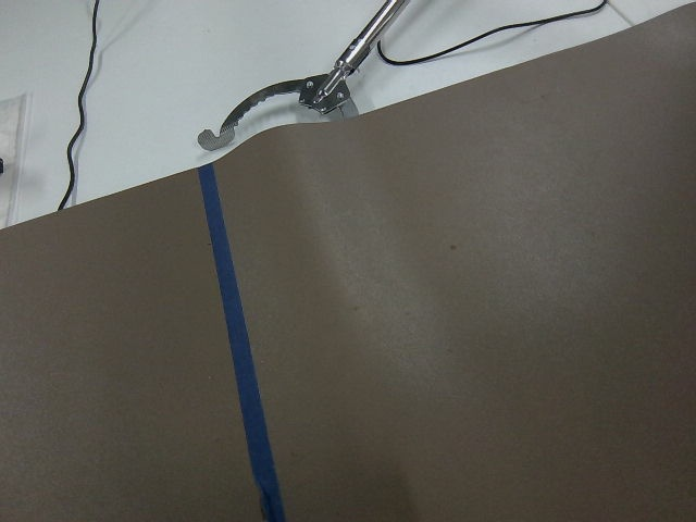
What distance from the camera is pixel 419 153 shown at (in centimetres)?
30.6

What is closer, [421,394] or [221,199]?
[421,394]

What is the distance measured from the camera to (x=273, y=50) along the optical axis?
1.809ft

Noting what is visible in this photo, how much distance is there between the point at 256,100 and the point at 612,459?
412 mm

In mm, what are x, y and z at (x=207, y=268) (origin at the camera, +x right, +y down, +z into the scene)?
(-79, 2, 284)

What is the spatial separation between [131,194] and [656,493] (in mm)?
318

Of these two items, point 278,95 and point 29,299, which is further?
point 278,95

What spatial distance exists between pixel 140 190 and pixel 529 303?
24.3 cm

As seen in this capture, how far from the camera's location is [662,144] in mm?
283

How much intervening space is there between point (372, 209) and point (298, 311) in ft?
0.241

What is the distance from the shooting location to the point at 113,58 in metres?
0.582

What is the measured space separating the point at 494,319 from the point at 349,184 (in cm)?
11.6

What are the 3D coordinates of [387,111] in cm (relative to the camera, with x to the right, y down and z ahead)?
(2.5, -9.9, 32.8)

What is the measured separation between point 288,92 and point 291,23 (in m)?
0.141

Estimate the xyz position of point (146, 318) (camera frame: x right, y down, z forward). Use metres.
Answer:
(-0.109, 0.029, 0.273)

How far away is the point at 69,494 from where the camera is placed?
0.757ft

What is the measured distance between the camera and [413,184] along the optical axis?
294 millimetres

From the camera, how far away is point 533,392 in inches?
8.83

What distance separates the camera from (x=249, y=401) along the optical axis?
24.1cm

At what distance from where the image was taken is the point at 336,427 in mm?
228

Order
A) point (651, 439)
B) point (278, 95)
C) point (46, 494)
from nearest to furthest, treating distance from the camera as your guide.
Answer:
point (651, 439)
point (46, 494)
point (278, 95)

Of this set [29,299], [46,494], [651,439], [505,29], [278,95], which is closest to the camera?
[651,439]
